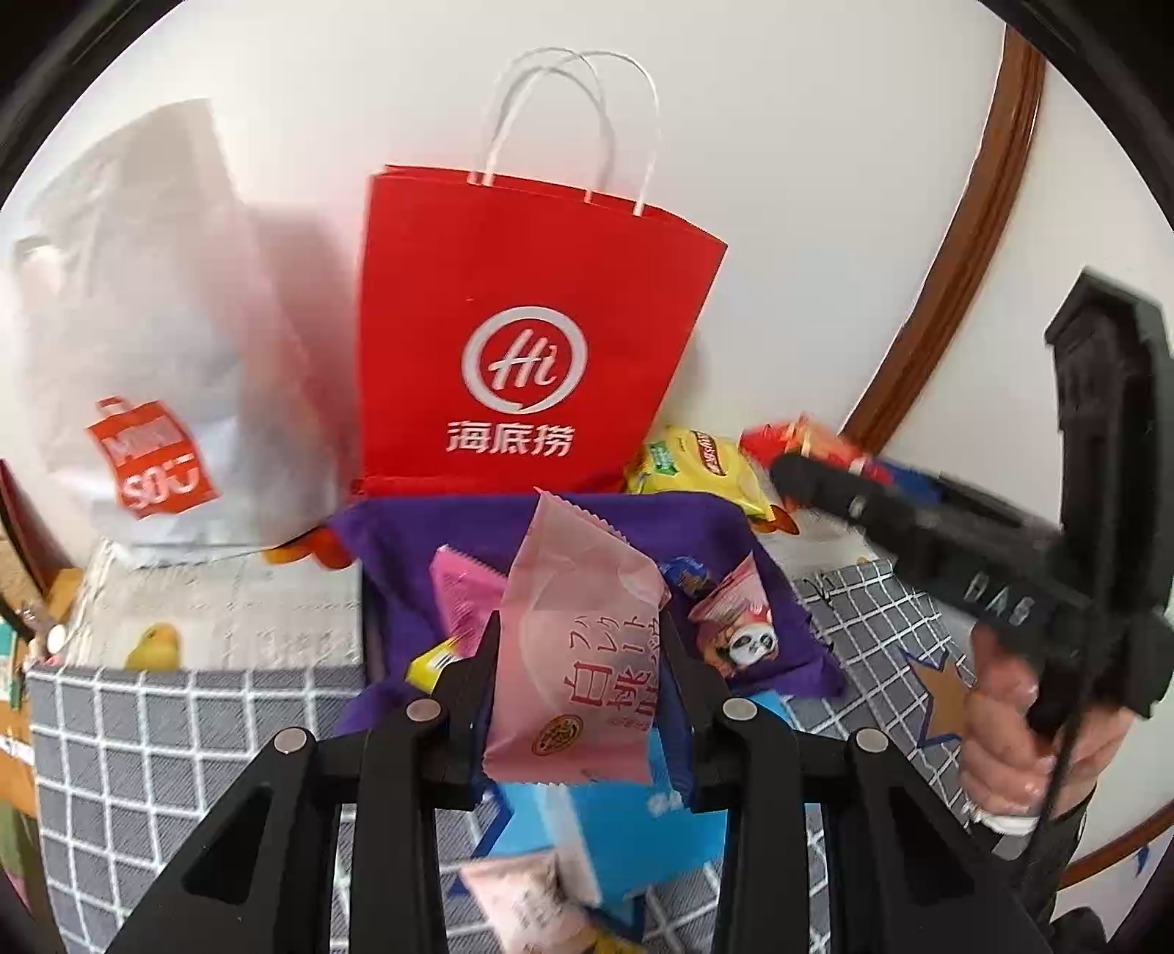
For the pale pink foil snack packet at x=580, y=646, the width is 3.5 cm.
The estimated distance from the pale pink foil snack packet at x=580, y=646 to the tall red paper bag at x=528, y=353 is 24.2 cm.
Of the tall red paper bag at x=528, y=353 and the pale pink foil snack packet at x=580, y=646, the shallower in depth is the pale pink foil snack packet.
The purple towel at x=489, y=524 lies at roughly 36.3 cm from the camera.
